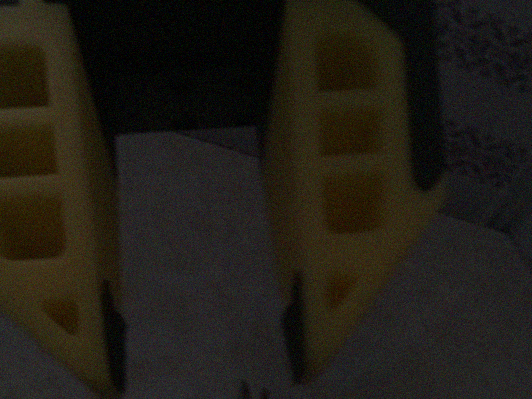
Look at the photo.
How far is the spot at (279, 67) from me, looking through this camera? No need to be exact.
4 in
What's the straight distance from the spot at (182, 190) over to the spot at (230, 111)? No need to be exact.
18 in
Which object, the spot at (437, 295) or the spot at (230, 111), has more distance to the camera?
the spot at (437, 295)
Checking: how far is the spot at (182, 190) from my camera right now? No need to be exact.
24 in
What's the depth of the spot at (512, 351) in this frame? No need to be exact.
24 in
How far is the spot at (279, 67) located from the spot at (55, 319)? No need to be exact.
2 in
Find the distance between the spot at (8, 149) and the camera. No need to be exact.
4 in
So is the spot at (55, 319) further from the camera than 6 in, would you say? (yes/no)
no
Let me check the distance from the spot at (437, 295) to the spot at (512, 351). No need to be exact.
4 in
